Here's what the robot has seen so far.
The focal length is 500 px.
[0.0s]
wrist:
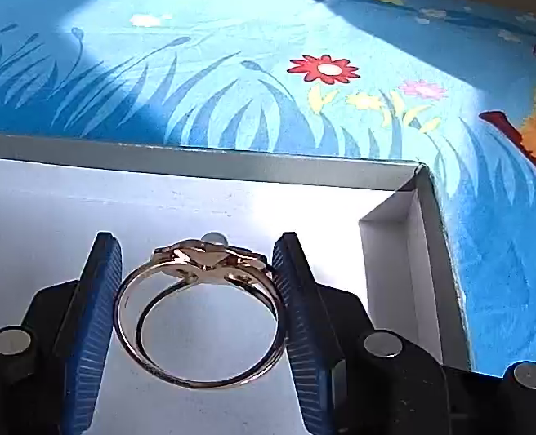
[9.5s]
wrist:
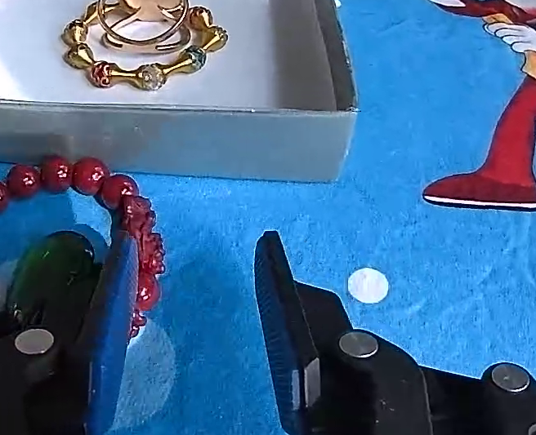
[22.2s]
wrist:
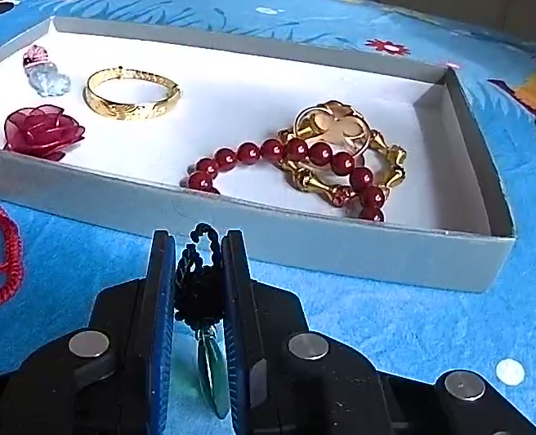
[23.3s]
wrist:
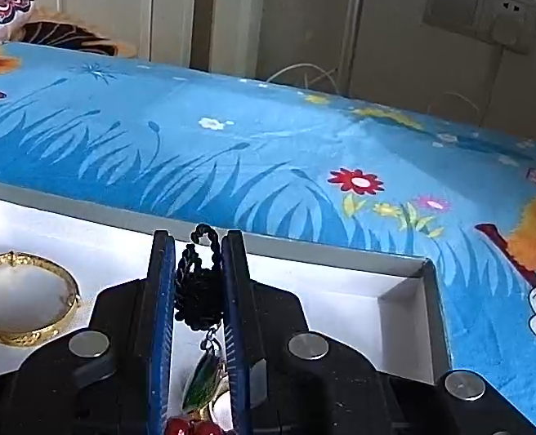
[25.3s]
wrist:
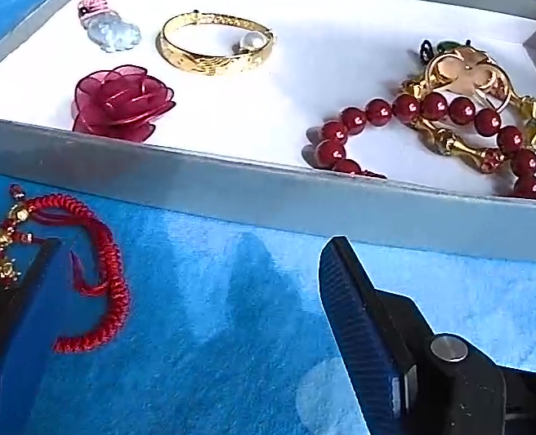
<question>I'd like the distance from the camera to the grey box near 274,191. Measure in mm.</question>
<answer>157 mm or so.</answer>
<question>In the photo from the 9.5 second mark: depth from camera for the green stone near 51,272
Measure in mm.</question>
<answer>Somewhere near 130 mm.</answer>
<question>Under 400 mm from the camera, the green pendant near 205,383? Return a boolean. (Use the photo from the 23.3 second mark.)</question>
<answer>true</answer>
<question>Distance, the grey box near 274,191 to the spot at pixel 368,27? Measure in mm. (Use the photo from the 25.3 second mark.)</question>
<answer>About 155 mm, straight-line.</answer>
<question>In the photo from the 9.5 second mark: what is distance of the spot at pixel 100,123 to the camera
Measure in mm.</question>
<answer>It's about 144 mm away.</answer>
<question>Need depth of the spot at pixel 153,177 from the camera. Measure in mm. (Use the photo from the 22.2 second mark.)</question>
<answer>Approximately 243 mm.</answer>
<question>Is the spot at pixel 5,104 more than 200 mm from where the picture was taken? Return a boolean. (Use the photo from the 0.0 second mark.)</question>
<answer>true</answer>
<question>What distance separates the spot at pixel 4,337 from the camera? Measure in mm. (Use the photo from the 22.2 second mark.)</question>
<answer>I'd estimate 162 mm.</answer>
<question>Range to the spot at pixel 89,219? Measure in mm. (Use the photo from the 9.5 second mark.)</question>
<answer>That's 154 mm.</answer>
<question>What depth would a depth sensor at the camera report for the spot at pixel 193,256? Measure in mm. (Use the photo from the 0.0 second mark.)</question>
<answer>Estimated at 117 mm.</answer>
